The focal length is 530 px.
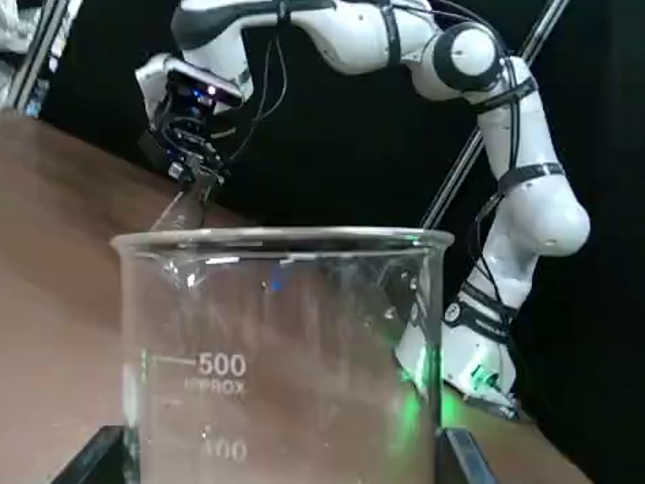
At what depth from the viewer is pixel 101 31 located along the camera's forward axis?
132.0cm

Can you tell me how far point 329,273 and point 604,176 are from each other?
1.21 m

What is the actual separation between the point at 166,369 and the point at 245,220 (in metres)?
1.38

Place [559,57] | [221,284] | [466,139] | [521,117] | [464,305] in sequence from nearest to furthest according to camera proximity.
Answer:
1. [221,284]
2. [521,117]
3. [464,305]
4. [559,57]
5. [466,139]

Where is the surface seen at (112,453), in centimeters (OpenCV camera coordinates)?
(-5.1, 5.1, 12.4)

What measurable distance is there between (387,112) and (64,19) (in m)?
0.87

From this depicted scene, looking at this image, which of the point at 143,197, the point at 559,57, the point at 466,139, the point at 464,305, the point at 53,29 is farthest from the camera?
the point at 466,139

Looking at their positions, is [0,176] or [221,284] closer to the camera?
[221,284]

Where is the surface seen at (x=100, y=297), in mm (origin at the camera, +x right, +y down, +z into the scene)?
(-258, 64, 605)

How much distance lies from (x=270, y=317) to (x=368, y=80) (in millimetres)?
1484

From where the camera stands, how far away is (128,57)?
135.1 centimetres

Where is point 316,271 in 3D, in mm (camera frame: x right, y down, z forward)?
(-1, 6, 116)

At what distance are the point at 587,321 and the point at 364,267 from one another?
1.06 m

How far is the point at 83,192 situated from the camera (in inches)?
37.36

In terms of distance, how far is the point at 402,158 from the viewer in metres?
1.61

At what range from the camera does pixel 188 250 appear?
0.381ft

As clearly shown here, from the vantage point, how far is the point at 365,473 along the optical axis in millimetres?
121

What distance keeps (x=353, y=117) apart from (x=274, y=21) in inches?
32.80

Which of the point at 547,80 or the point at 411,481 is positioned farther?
the point at 547,80

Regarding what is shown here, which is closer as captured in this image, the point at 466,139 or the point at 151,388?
the point at 151,388

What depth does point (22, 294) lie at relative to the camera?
0.52 metres

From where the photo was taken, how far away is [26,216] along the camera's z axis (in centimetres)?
71.5

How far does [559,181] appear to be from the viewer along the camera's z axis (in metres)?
0.79
